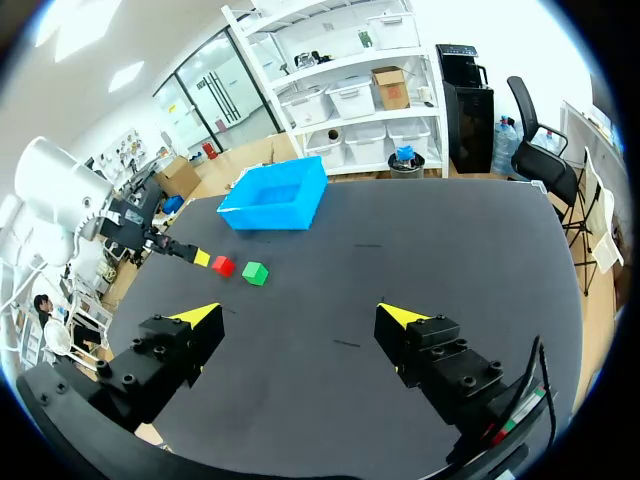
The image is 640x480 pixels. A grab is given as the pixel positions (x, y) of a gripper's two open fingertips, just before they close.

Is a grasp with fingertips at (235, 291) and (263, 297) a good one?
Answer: No

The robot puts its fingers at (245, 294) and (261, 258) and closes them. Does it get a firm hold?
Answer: Yes

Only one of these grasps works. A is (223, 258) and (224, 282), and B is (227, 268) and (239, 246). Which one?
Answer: A

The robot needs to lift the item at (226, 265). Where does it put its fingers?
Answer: [[216, 281], [235, 255]]

